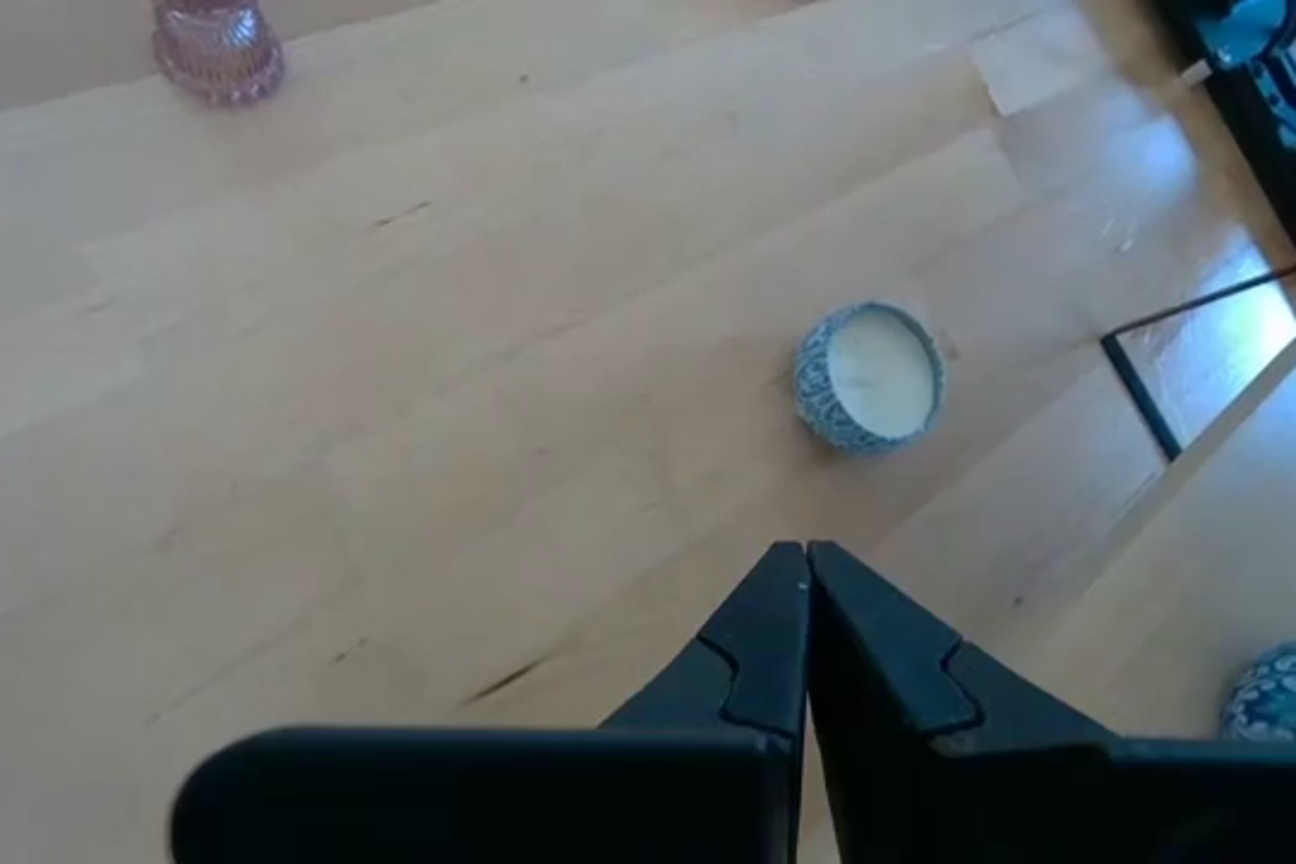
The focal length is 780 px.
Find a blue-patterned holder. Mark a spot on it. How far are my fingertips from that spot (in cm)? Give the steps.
Where the fingertips would meet: pixel (799, 575), depth ~ 11.0 cm
Blue-patterned holder: pixel (867, 380), depth ~ 31.9 cm
Ahead = object depth - fingertip depth = 31.9 - 11.0 = 20.9 cm
Right of the fingertips ~ 4.7 cm
Down from the fingertips ~ -4.4 cm
Total distance = sqrt(ahead**2 + right**2 + down**2) = sqrt(20.9**2 + 4.7**2 + (-4.4)**2) = 21.9 cm
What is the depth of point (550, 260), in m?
0.306
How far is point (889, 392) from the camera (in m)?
0.323
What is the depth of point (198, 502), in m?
0.243
